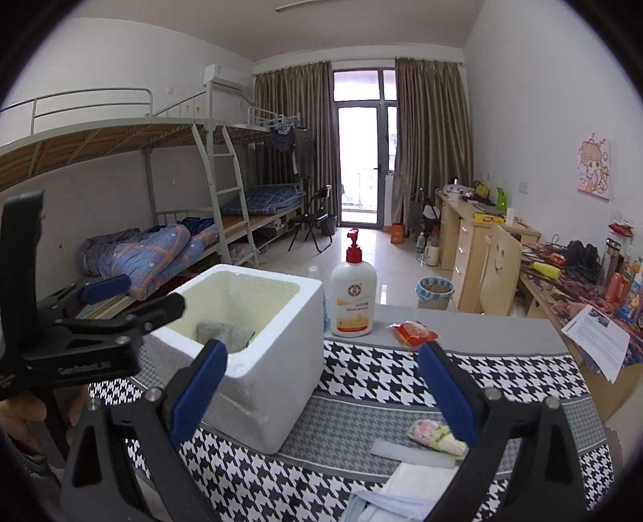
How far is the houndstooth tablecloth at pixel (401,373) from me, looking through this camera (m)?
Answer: 0.356 metres
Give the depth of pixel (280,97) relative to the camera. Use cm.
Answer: 318.1 centimetres
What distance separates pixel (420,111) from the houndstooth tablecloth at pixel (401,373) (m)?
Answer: 3.560 metres
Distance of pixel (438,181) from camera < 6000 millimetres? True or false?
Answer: true
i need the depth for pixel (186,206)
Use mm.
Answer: 2636 millimetres
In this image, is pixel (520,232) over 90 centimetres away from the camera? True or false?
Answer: true
